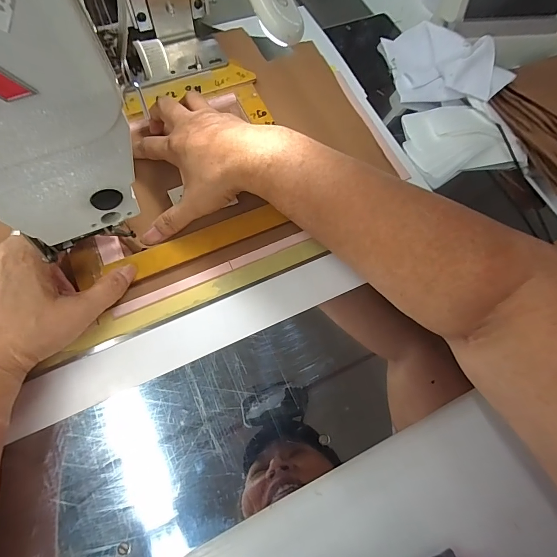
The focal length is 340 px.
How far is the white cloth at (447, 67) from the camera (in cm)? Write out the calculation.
Opposite edges: (392, 76), (515, 74)
True size ≈ 14.5 cm
Size in the image = √((515 - 392)² + (76 - 74)²) = 123 px
Depth = focal length · true size / size in the image = 340 · 14.5 / 123 = 40.1 cm
